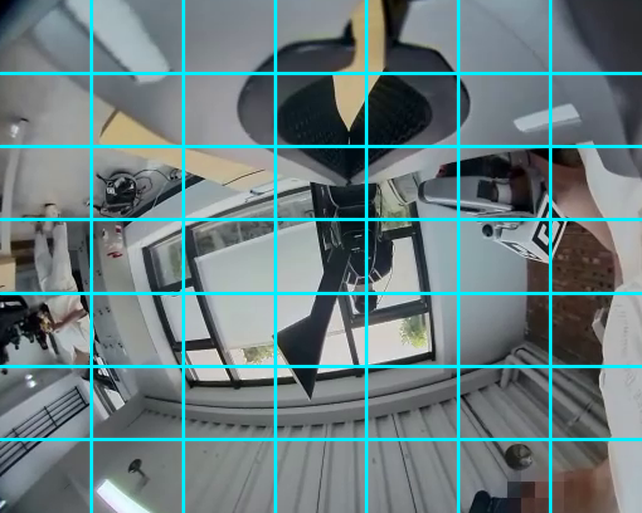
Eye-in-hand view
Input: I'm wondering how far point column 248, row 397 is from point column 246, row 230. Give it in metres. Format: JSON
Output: {"result_m": 2.05}
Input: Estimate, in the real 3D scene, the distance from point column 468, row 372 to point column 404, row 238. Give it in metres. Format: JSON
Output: {"result_m": 1.74}
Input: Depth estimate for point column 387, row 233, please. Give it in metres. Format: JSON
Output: {"result_m": 1.88}
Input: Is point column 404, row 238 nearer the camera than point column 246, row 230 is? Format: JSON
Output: {"result": true}
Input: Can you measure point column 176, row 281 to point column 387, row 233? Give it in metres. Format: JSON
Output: {"result_m": 2.82}
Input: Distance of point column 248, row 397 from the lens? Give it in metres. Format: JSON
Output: {"result_m": 1.97}
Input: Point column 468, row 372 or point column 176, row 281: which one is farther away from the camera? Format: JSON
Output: {"result": "point column 176, row 281"}
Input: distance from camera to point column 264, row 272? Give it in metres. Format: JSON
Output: {"result_m": 2.11}
